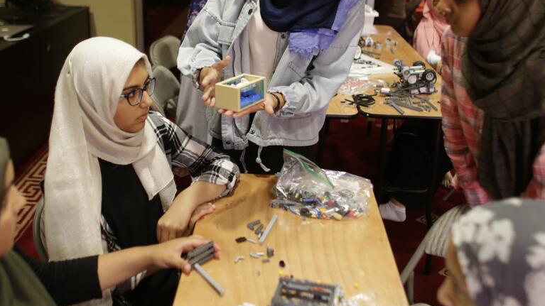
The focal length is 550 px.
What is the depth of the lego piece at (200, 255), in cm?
141.1
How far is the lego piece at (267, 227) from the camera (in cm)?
152.1
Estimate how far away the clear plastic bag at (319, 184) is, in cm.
170.3
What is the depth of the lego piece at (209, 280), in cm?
133.3
